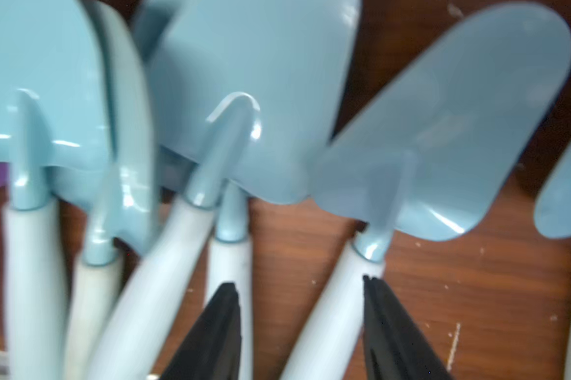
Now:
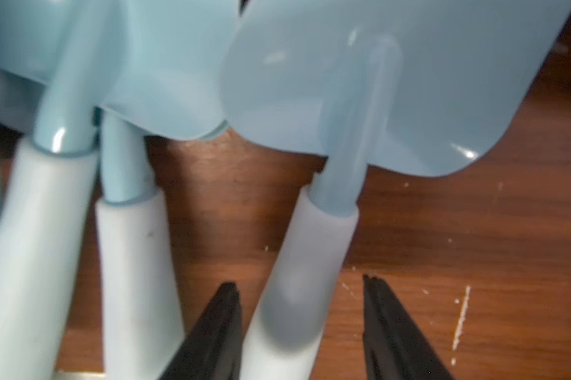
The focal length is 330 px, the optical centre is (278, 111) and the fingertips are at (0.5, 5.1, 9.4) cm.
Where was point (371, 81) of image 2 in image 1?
[398, 177]
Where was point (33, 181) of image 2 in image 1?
[181, 222]
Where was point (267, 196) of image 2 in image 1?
[321, 244]
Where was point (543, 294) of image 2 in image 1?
[512, 333]
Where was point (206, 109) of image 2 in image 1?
[297, 187]
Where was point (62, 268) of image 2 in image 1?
[181, 285]
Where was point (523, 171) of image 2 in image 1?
[498, 242]
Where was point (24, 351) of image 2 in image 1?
[148, 342]
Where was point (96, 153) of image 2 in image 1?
[217, 208]
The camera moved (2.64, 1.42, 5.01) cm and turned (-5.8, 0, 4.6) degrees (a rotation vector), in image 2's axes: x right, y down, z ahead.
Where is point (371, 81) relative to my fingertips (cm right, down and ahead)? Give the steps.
In image 1: (398, 177)
Lens distortion: small, but non-square pixels can throw off triangulation
Estimated depth ≈ 7.9 cm
Right of the camera = (x − centre x) × depth / focal length = (371 − 278) × 7.9 / 330 = 2.2 cm
Down from the camera = (y − centre y) × depth / focal length = (81 − 111) × 7.9 / 330 = -0.7 cm
Offset = (right, down, depth) − fingertips = (2.2, -0.7, 7.9) − (0.5, 5.1, 9.4) = (1.7, -5.8, -1.5) cm
Between the fingers? no
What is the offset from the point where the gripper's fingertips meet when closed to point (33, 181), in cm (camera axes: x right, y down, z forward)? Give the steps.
In image 1: (181, 222)
Lens distortion: small
Without the rotation = (181, 222) rotated by (5.8, 0, -4.6) degrees = (191, 193)
Parallax in x = 191 − 33 = 158 px
Pixels from centre = 191 − 278 = -87 px
Depth = (focal length × move right − pixels from centre × move ahead) / parallax = (330 × 2.64 − (-87) × 5.01) / 158 = (871.2 − (-435.87)) / 158 = 1307.07 / 158 = 8.3 cm
Right of the camera = (x − centre x) × depth / focal length = (33 − 278) × 8.3 / 330 = -6.2 cm
Down from the camera = (y − centre y) × depth / focal length = (181 − 111) × 8.3 / 330 = 1.8 cm
Offset = (right, down, depth) − fingertips = (-6.2, 1.8, 8.3) − (0.5, 5.1, 9.4) = (-6.7, -3.3, -1.1) cm
Between the fingers? no
